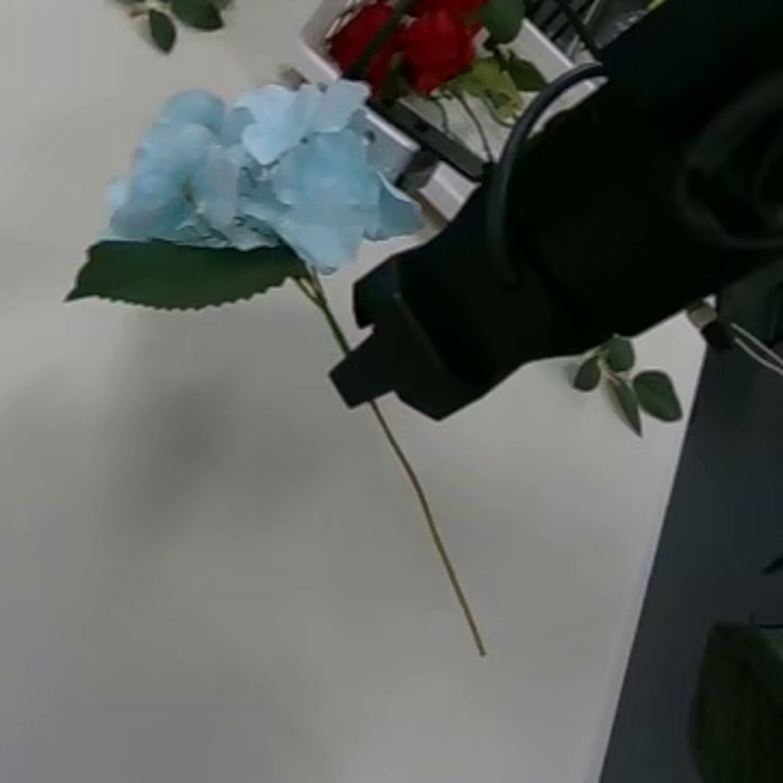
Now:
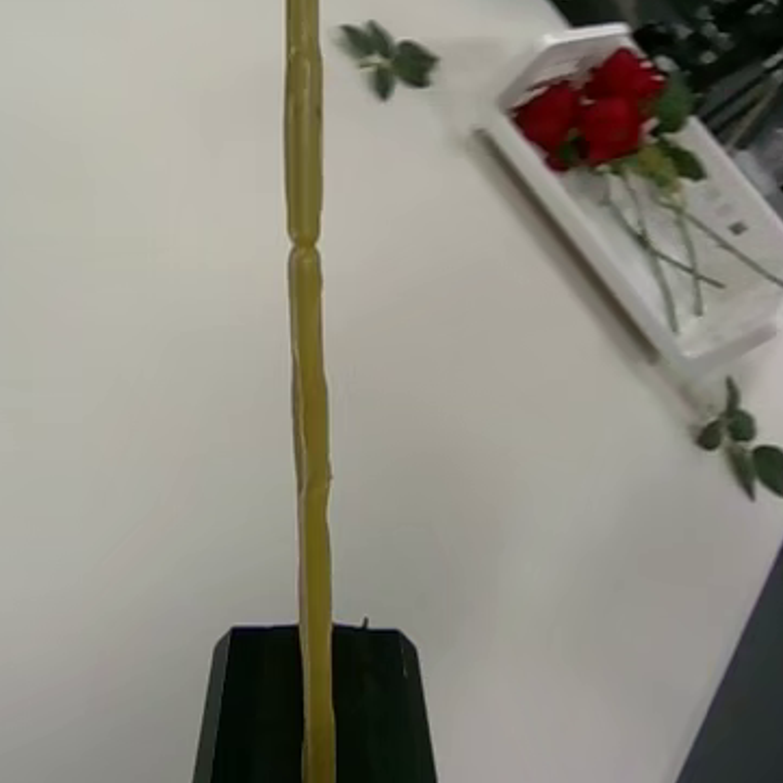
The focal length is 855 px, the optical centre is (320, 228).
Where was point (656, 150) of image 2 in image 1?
[491, 65]
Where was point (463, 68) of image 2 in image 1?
[262, 1]
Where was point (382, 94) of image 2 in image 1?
[163, 44]
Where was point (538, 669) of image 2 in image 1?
[417, 725]
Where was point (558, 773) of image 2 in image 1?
out of view
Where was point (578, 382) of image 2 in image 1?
hidden
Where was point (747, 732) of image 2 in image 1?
[664, 614]
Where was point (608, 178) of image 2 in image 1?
[443, 104]
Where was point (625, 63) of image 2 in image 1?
out of view
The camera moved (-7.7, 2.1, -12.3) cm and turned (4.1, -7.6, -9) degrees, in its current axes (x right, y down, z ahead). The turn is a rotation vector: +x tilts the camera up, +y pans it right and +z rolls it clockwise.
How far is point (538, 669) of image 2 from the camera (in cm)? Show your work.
Match in image 1: (417, 725)
Lens distortion: small
Without the rotation = (417, 725) rotated by (-4.1, 7.6, 9) degrees = (451, 840)
Parallax in y = 840 - 669 = 171 px
Pixels from centre = 840 - 228 = 612 px
Depth = (focal length * move down - pixels from centre * move ahead) / parallax = (855 * 2.1 - 612 * (-12.3)) / 171 = (1795.5 - (-7527.6)) / 171 = 9323.1 / 171 = 54.5 cm
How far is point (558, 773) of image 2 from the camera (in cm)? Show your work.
Match in image 1: out of view, so can't triangulate
Depth ~ 50.9 cm
